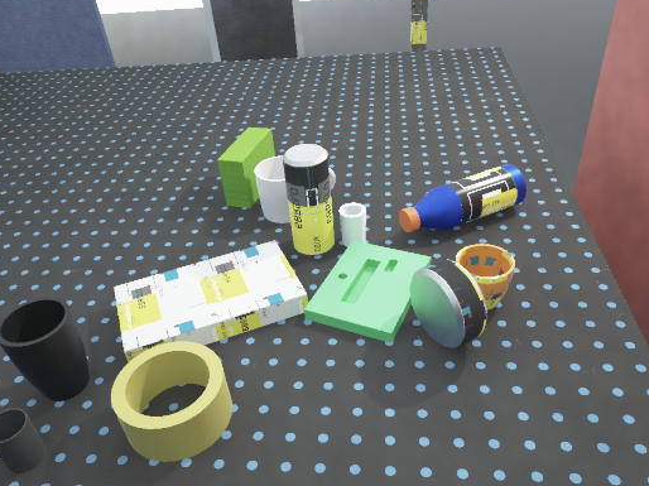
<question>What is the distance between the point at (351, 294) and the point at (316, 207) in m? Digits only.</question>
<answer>0.112</answer>
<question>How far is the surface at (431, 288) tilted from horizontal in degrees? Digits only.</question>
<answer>90</answer>
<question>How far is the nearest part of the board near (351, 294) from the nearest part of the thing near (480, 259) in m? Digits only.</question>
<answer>0.042</answer>
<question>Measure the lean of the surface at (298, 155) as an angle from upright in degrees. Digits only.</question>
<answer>88</answer>
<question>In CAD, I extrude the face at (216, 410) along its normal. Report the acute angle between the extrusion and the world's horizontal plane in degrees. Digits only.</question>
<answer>0</answer>
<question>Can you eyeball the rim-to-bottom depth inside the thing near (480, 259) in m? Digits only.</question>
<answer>0.050</answer>
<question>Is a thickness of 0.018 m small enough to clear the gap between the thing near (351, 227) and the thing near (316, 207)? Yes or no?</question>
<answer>no</answer>
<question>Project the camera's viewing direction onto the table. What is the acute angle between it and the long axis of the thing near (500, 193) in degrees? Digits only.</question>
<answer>68</answer>
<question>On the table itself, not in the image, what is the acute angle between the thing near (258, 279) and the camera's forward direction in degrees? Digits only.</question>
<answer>71</answer>
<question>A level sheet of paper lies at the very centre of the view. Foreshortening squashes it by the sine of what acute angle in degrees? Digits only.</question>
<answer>36</answer>
